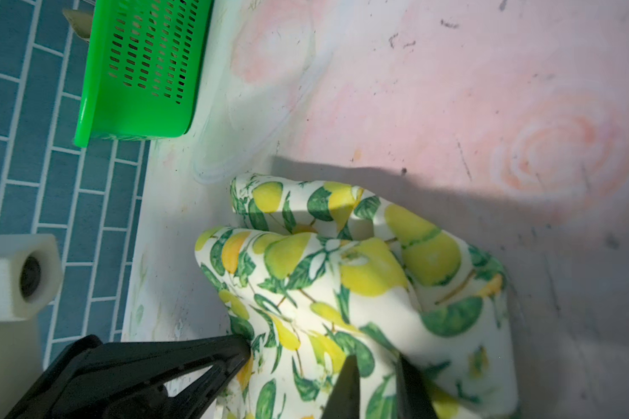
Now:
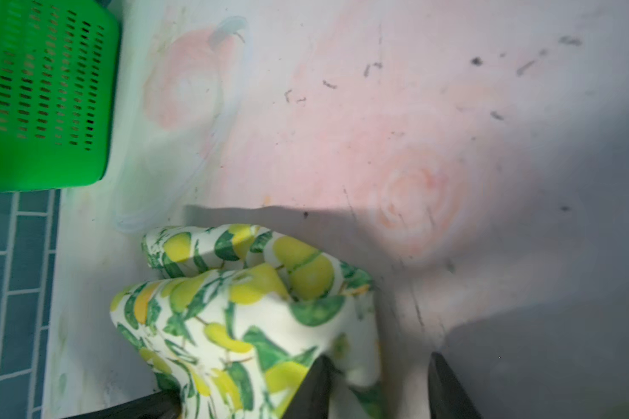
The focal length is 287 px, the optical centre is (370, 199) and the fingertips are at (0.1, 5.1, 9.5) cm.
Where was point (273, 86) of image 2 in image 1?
[376, 32]
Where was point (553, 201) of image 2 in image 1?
out of view
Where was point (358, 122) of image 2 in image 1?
[485, 65]
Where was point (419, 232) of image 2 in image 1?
[565, 196]
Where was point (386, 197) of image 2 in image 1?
[518, 152]
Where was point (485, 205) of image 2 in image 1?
out of view
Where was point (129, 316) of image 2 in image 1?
[215, 261]
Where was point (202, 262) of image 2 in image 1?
[291, 217]
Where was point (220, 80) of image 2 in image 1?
[313, 31]
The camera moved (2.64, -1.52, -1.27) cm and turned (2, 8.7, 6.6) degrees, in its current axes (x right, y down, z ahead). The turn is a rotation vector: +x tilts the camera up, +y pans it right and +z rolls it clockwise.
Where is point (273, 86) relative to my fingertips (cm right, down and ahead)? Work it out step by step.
In image 1: (376, 32)
Lens distortion: small
Corrected for the turn = (376, 32) rotated by (-2, -8.7, -6.6) degrees = (314, 46)
Parallax in x = 314 - 273 = 41 px
Pixels from centre = 314 - 370 = -56 px
Depth = (focal length · move right - pixels from centre · move ahead) / parallax = (287 · 2.64 - (-56) · (-1.27)) / 41 = (757.68 - 71.12) / 41 = 686.56 / 41 = 16.7 cm
Right of the camera ≈ -5.7 cm
Down from the camera ≈ -6.2 cm
From the fingertips = (right, down, depth) - fingertips = (-5.7, -6.2, 16.7) - (0.1, 5.1, 9.5) = (-5.8, -11.3, 7.2) cm
Would closing now pinch that exact spot? no
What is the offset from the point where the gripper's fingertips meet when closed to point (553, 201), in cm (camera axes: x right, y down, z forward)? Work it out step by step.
In image 1: out of view, so can't triangulate
Depth by eye ≈ 8.4 cm
Right of the camera = (x - centre x) · depth / focal length = (553 - 370) · 8.4 / 287 = 5.4 cm
Down from the camera = (y - centre y) · depth / focal length = (201 - 199) · 8.4 / 287 = 0.1 cm
From the fingertips = (right, down, depth) - fingertips = (5.4, 0.1, 8.4) - (0.1, 5.1, 9.5) = (5.3, -5.0, -1.1) cm
Would closing now pinch that exact spot? no
